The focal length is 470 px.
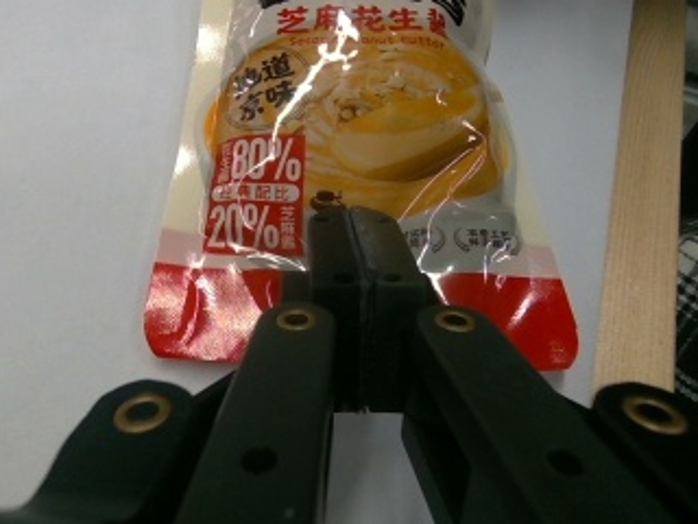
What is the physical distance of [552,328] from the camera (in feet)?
0.33

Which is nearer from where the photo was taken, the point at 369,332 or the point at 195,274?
the point at 369,332

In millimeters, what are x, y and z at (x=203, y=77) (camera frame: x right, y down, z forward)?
(-41, -52, 131)

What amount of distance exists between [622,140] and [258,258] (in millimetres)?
142

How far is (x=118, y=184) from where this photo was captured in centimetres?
11.9

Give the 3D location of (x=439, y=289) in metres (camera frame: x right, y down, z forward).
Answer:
(0.018, 0.006, 0.097)

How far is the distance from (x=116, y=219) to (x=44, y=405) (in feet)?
0.15

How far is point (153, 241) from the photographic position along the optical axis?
0.11 m

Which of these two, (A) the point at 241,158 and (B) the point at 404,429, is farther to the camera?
(A) the point at 241,158

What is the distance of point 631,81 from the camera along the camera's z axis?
0.19 meters

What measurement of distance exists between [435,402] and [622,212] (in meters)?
0.12

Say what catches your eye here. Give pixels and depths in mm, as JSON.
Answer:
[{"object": "pouch", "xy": [367, 121], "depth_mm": 114}]

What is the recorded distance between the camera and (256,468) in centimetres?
5.0

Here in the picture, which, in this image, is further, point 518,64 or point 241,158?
point 518,64

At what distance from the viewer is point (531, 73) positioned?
0.17 metres

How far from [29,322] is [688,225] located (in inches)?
10.49

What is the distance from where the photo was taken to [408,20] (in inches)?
4.88

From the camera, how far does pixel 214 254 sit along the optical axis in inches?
4.17
